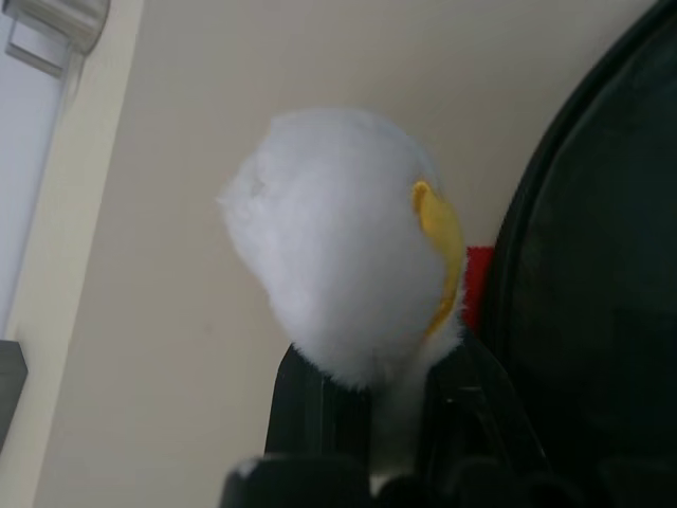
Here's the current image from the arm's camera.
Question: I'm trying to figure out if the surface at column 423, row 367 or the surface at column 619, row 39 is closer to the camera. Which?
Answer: surface at column 423, row 367

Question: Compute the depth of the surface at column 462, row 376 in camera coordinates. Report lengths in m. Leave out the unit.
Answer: 0.064

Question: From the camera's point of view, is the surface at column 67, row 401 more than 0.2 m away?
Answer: yes

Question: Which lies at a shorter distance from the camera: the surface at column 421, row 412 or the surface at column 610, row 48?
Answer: surface at column 421, row 412

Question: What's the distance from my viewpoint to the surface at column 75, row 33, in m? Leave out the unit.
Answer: 0.396

